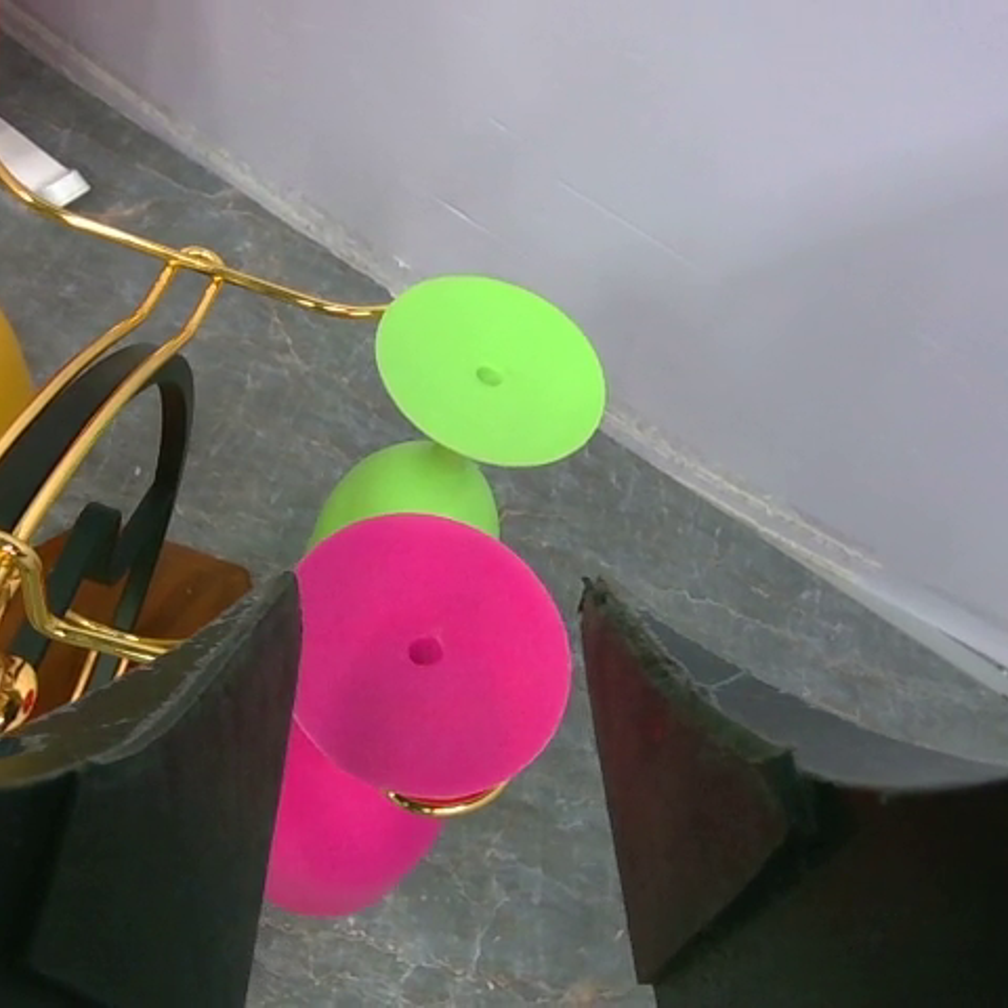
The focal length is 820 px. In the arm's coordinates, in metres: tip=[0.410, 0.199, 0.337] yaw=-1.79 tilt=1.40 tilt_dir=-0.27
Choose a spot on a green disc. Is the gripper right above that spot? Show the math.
Green disc: at (488, 368)
Going straight down, the gripper lands at: (367, 690)
Offset right in the picture ≈ 0.034 m
Offset up in the picture ≈ 0.109 m
Picture right, in the arm's axes = (cos(yaw), sin(yaw)) = (cos(-1.79), sin(-1.79)) = (-0.217, -0.976)
Picture up, in the arm's axes = (-sin(yaw), cos(yaw)) = (0.976, -0.217)
Move = offset right × picture right + offset up × picture up = 0.034 × (-0.217, -0.976) + 0.109 × (0.976, -0.217) = (0.099, -0.057) m
New position = tip + move = (0.410, 0.199) + (0.099, -0.057) = (0.509, 0.142) m
Distance to move = √(0.099² + (-0.057)²) = 0.114 m
Lined up (within 0.02 m)? 0.114 ≥ 0.02, so no
